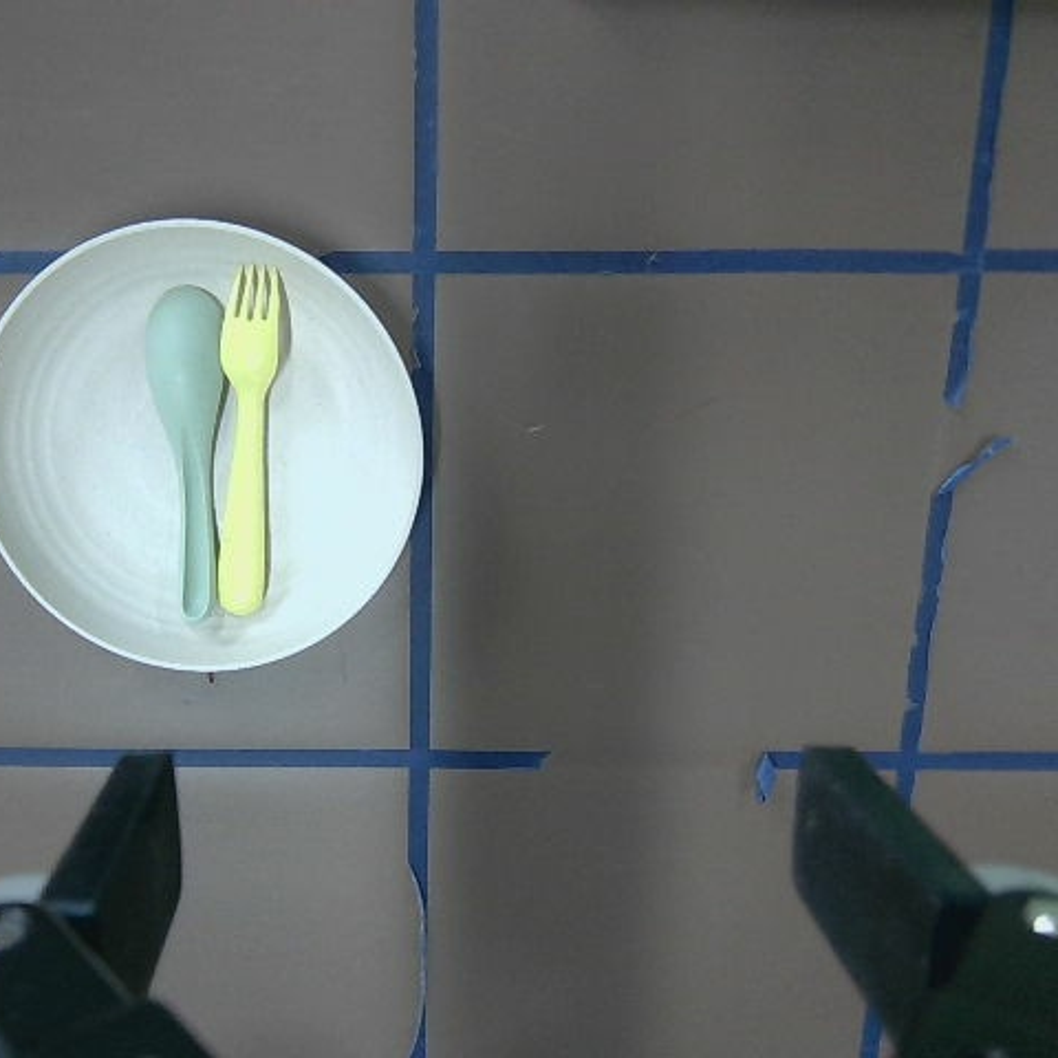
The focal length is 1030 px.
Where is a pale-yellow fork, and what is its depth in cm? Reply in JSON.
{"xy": [243, 441], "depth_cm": 45.9}
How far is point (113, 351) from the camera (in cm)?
46.0
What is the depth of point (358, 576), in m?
0.470
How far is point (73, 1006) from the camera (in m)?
0.084
